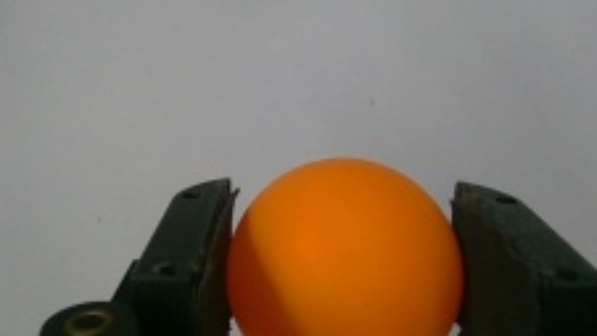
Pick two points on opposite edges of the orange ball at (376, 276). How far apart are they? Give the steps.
Physical size ≈ 3.6 cm
Endpoints: (228, 276), (460, 276)
Apparent size = 460 - 228 = 232 px
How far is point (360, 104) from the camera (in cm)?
24.8
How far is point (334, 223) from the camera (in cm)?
8.5
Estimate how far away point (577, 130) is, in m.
0.233
